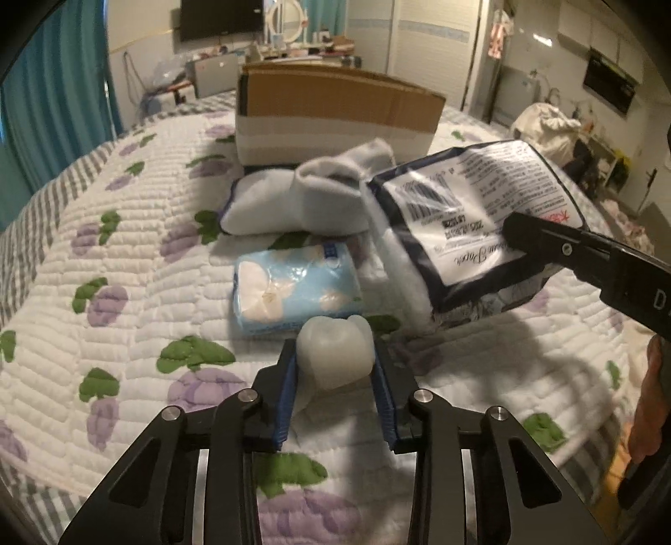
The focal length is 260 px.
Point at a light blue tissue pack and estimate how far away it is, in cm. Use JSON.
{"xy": [293, 289], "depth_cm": 14.8}
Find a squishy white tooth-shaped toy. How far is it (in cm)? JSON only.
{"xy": [336, 352], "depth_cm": 9.6}
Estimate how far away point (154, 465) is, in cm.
4.8
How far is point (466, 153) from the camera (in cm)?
12.2
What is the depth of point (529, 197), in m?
0.104
